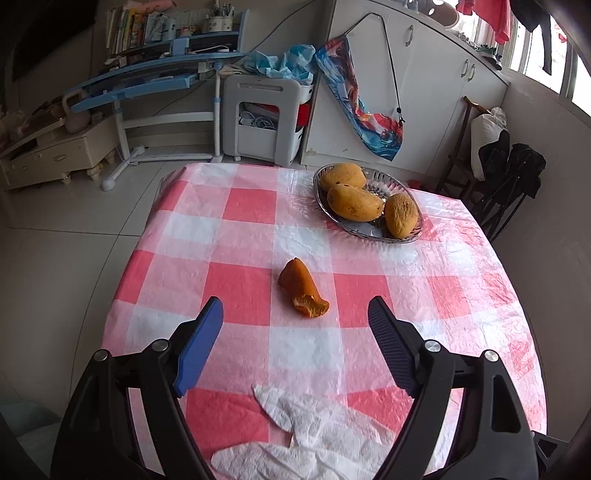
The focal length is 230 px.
Estimate the camera's range to the spot at pixel x=355, y=358. Answer in cm. No need to be exact. Answer in JSON.
=> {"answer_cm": 15}
Estimate the camera's range to the spot at pixel x=467, y=255. Answer in cm. No need to be exact. Answer in JSON.
=> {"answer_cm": 25}
Estimate the camera's range to the spot at pixel x=464, y=183. Answer in cm. No need to be exact. Answer in JSON.
=> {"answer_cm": 113}
Estimate the camera's range to the spot at pixel x=272, y=347. Answer in cm. No need to be exact. Answer in JSON.
=> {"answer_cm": 15}
Estimate the camera's range to the spot at pixel x=232, y=318. Answer in cm. No need to be exact. Answer in JSON.
=> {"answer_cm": 16}
Estimate the camera's range to the spot at pixel x=419, y=384. Answer in cm. No need to be exact. Answer in JSON.
=> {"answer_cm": 5}
Report the point-to-point distance between the spot at pixel x=355, y=358 and the spot at pixel x=232, y=318. Answer in cm. No need to be exact. Answer in JSON.
=> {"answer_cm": 10}
